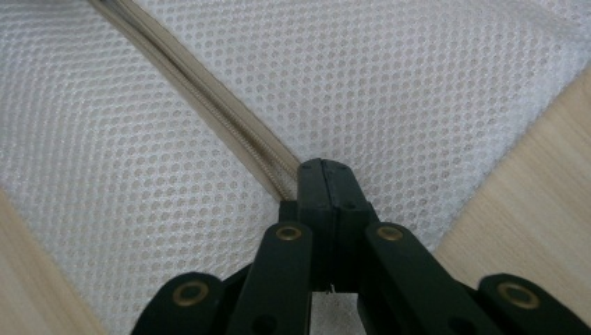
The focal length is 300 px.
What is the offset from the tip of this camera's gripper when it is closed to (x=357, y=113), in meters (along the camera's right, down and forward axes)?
(0.016, -0.029, 0.005)

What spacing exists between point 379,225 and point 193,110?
84 millimetres

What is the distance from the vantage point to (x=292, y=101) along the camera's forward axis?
0.389 ft

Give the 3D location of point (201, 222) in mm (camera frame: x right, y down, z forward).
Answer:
(-34, 20, 111)

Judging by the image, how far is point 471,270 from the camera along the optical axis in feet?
0.353

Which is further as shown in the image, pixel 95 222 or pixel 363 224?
pixel 95 222

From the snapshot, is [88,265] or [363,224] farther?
[88,265]

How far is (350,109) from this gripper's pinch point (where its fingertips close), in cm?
3.4

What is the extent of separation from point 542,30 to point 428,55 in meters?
0.047

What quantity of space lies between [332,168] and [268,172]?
2.8cm

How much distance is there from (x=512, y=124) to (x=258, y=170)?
9.8 cm

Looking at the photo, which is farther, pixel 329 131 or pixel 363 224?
pixel 329 131

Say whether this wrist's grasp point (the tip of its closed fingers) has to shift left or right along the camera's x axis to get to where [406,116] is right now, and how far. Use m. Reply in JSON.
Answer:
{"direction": "right", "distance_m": 0.034}

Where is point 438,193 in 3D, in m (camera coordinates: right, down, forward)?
(0.053, 0.009, 0.111)

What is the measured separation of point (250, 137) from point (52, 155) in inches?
3.05

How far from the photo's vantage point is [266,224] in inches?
3.80

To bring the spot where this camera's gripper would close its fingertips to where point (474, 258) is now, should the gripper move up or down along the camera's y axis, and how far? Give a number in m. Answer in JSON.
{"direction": "down", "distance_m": 0.024}

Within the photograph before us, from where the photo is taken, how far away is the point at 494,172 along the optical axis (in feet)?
0.370

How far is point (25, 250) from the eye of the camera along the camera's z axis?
4.40 inches

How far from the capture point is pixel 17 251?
0.112 meters

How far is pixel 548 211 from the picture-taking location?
0.110m

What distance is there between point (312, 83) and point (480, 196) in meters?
0.076

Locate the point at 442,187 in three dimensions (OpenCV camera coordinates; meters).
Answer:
(0.055, 0.007, 0.111)

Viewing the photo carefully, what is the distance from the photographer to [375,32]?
0.401ft

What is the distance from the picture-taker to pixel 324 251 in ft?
0.251
